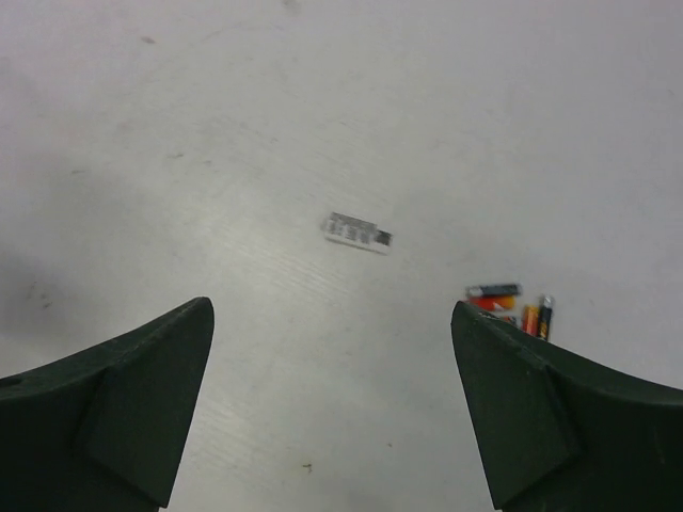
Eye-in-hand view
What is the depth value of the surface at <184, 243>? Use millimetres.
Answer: 329 mm.
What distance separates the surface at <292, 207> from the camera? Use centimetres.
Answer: The camera is 33.8 cm from the surface at <292, 207>.
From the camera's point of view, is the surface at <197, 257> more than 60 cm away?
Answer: Nope
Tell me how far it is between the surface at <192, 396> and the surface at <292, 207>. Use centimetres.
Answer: Best guess: 22.5 cm.
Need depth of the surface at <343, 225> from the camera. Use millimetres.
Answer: Roughly 334 mm from the viewpoint.
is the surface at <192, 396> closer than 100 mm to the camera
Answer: Nope
